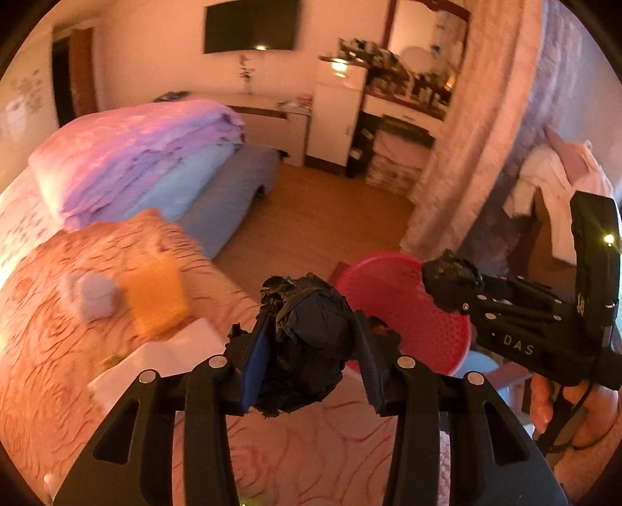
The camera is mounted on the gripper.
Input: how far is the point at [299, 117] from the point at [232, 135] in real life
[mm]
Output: 567 millimetres.
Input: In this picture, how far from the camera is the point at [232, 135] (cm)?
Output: 96.0 centimetres.
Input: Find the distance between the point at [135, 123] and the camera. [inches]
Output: 24.2 inches.
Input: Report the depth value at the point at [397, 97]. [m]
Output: 1.071 metres.
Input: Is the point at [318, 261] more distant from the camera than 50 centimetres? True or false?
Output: True.
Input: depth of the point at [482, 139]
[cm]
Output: 51.2 centimetres.
